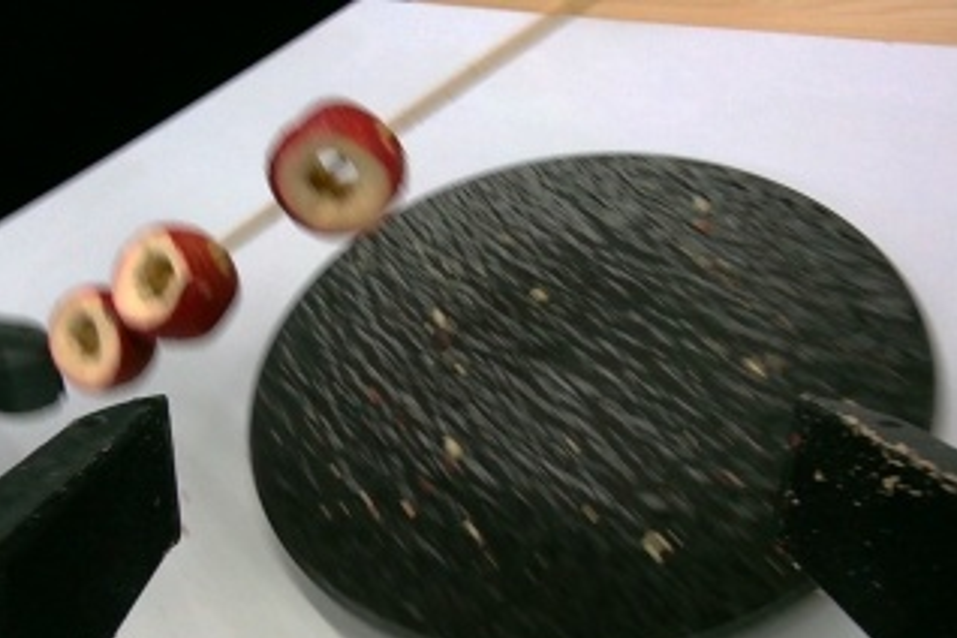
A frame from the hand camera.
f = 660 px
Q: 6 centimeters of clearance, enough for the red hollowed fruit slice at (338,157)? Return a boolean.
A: true
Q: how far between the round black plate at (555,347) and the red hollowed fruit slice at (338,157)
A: 11.3 centimeters
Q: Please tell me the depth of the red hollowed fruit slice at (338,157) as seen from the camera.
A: 14.3 centimeters
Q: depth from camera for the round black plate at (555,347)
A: 22.6 centimeters
